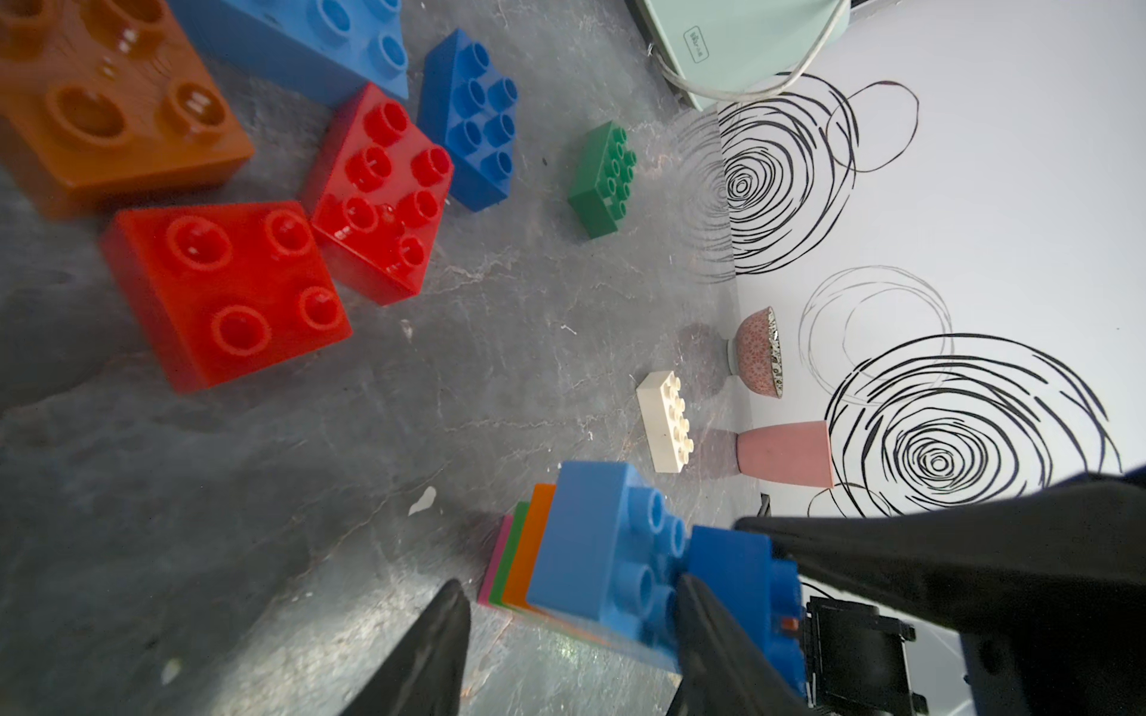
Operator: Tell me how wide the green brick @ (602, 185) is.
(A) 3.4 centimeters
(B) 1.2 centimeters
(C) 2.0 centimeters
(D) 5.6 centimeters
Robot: (A) 3.4 centimeters
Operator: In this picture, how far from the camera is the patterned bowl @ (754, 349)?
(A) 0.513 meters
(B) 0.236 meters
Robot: (A) 0.513 meters
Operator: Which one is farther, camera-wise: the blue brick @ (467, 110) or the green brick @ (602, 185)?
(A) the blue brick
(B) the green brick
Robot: (B) the green brick
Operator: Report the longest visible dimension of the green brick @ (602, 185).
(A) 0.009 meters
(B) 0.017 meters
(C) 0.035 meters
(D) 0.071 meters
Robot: (D) 0.071 meters
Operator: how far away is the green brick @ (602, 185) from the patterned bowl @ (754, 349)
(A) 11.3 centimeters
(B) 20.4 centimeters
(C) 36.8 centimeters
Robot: (C) 36.8 centimeters
